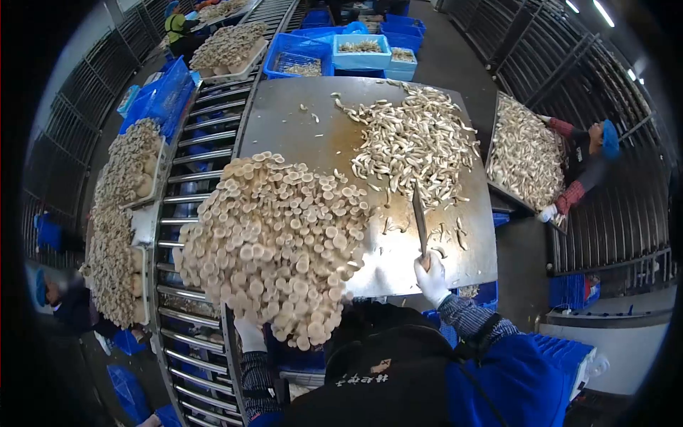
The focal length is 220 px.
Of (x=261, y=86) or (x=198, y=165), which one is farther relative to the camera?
(x=198, y=165)

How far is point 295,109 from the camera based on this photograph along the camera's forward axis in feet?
3.34

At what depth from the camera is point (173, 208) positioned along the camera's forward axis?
0.96m

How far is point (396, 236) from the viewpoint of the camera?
90.0 centimetres

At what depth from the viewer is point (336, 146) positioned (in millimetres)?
978

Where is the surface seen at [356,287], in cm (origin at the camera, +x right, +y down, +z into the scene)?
(1.3, 30.2, 85.2)

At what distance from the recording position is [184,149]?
1.04 metres

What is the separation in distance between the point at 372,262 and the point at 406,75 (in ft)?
6.97

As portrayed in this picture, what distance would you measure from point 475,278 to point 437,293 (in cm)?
53.9

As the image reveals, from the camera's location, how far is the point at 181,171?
3.683 ft

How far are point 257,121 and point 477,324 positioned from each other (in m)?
1.23

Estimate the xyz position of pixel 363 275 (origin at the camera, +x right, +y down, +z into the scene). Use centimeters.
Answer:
(4.1, 25.4, 86.9)

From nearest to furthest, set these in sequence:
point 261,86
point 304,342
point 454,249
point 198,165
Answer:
point 304,342 < point 454,249 < point 261,86 < point 198,165

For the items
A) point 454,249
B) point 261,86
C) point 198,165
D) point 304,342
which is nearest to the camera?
point 304,342

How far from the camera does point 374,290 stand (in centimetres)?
85.0

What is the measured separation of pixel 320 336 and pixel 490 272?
2.910 ft

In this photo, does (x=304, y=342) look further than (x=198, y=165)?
No

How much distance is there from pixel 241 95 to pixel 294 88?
1.369ft

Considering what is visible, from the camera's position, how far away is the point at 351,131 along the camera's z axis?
1.01 m

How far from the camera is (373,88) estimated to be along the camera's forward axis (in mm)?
1092

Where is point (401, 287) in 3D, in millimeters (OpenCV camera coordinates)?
(198, 310, 857)

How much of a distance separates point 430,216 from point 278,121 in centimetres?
87.1
